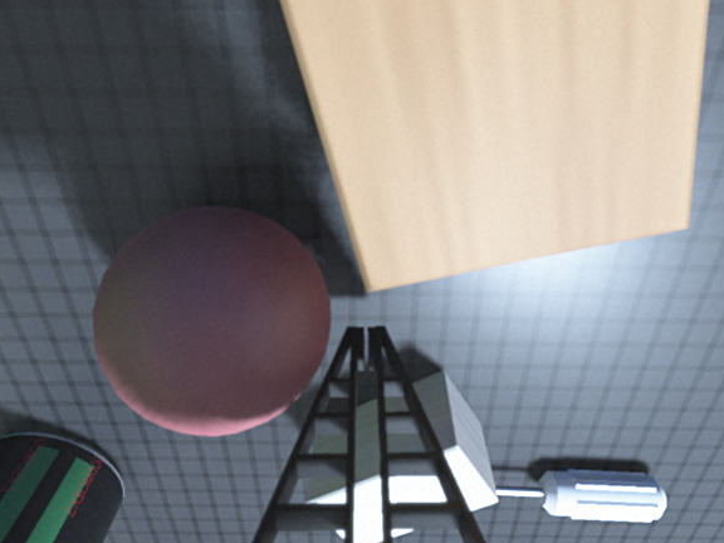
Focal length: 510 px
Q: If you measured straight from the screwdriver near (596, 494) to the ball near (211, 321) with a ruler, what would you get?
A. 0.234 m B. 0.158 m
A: B
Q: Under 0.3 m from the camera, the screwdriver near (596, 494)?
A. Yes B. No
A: A
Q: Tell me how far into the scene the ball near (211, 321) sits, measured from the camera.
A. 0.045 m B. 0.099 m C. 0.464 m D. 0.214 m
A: B
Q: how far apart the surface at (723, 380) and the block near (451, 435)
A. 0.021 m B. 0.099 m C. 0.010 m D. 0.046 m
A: B
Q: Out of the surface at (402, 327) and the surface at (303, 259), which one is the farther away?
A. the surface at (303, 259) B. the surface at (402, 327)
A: B
